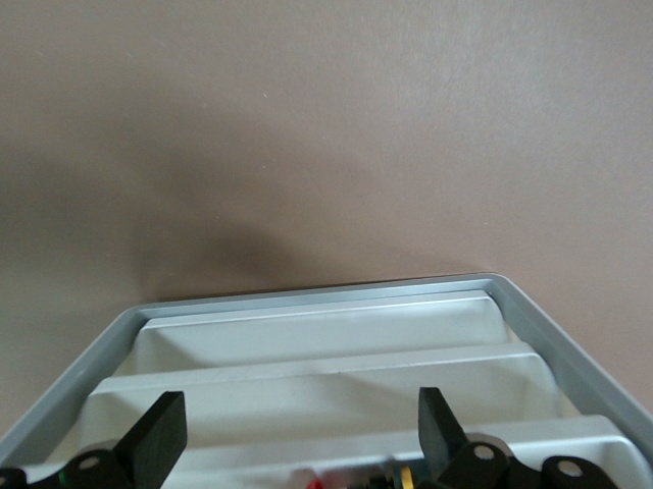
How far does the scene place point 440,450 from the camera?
0.120m

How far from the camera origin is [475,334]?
24.8cm

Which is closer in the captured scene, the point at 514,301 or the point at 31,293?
the point at 514,301

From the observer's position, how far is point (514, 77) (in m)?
0.240

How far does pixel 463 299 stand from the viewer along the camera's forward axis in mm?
252

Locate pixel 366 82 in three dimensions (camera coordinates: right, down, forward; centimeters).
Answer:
(2.3, -10.3, 24.2)

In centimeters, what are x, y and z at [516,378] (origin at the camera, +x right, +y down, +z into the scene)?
(9.3, 6.4, 19.4)

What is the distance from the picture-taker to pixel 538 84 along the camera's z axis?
0.790 ft

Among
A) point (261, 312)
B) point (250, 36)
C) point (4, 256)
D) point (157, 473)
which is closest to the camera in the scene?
point (157, 473)

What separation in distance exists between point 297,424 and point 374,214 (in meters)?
0.142

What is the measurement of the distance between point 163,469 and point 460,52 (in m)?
0.256

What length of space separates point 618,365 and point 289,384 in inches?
10.91

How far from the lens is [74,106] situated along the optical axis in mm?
249

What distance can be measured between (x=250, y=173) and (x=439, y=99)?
13.0 centimetres

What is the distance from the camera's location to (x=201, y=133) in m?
0.254

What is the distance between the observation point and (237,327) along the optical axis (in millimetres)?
258

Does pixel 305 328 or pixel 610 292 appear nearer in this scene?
pixel 305 328

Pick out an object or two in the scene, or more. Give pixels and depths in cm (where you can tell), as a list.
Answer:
- white drawer fronts (306,393): 19.9 cm
- red button (318,477)
